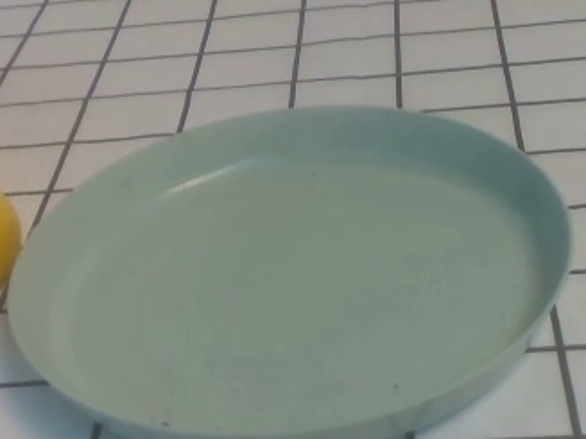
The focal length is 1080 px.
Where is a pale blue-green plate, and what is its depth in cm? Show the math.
Pixel: (285, 276)
Edge pixels: (8, 310), (570, 259)
Apparent size = √((570 − 8)² + (310 − 259)²) = 564 px
Real size ≈ 18.8 cm
Distance = focal length × real size ÷ apparent size = 1080 × 18.8 ÷ 564 = 36.0 cm
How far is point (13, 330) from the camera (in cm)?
35.6
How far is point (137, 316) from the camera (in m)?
0.378
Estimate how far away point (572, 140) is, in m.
0.451
